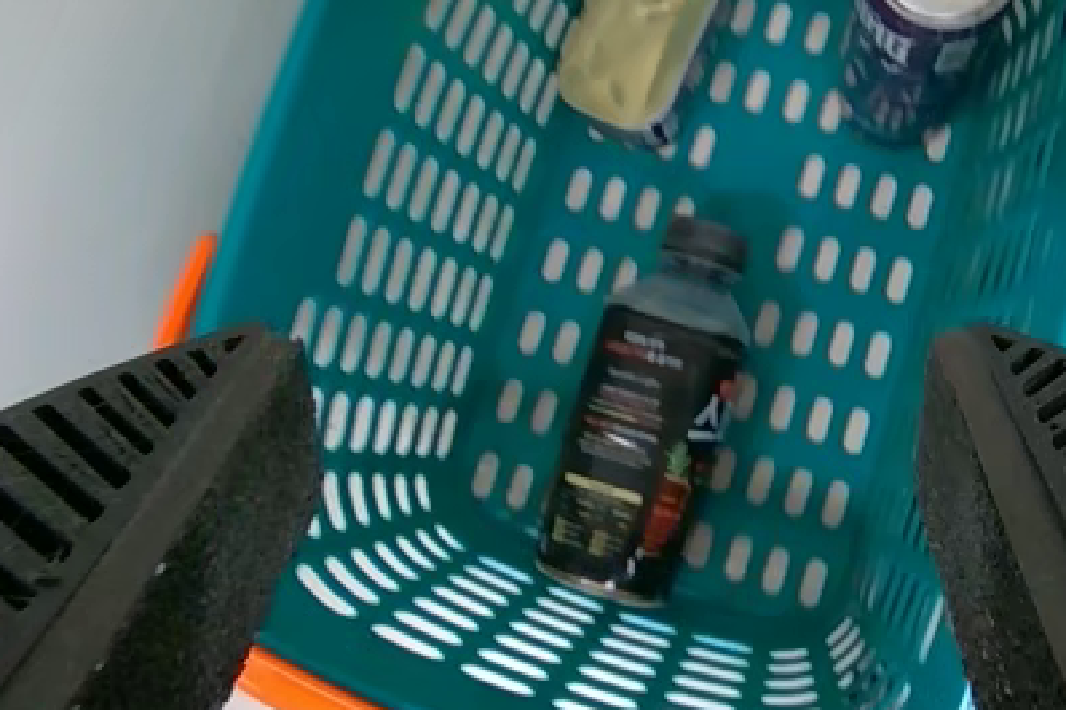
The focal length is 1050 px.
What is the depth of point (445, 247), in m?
0.448
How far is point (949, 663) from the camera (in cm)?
29.6
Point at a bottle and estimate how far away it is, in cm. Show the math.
Position in the image: (641, 413)
Endpoints: (595, 591), (709, 223)
Apparent size = sqrt((709 - 595)^2 + (591 - 223)^2) = 385 px
Actual size: about 16.2 cm
Depth = focal length * actual size / apparent size = 1050 * 16.2 / 385 = 44.2 cm
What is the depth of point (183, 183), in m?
0.433
